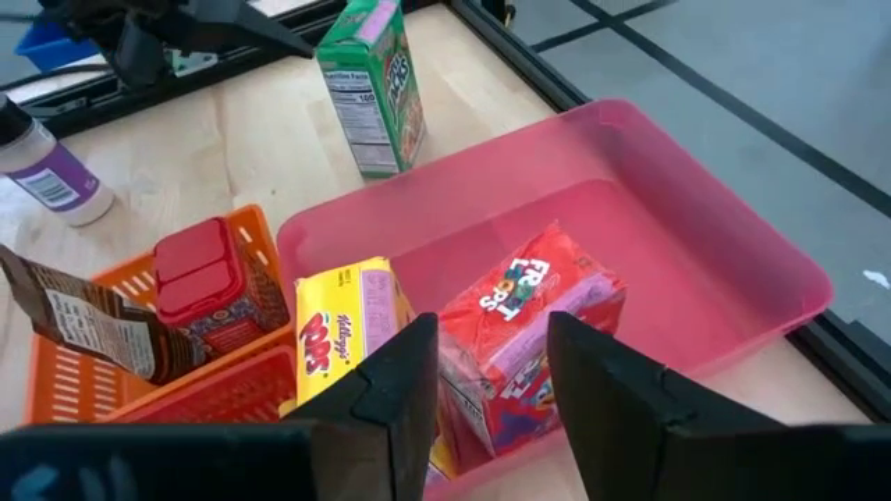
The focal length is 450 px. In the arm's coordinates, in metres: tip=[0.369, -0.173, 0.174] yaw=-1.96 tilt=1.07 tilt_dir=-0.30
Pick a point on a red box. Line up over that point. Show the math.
Red box: at (536, 334)
Where the gripper would land: (511, 457)
Gap right in the picture ≈ 0.012 m
Gap up in the picture ≈ 0.022 m
Picture right, in the arm's axes = (cos(yaw), sin(yaw)) = (cos(-1.96), sin(-1.96)) = (-0.379, -0.925)
Picture up, in the arm's axes = (-sin(yaw), cos(yaw)) = (0.925, -0.379)
Move = gap right × picture right + gap up × picture up = 0.012 × (-0.379, -0.925) + 0.022 × (0.925, -0.379) = (0.016, -0.019) m
Target = tip + move = (0.369, -0.173) + (0.016, -0.019) = (0.385, -0.192) m
Distance to move = √(0.016² + (-0.019)²) = 0.025 m
Lined up already (within 0.02 m)? 0.025 ≥ 0.02, so no
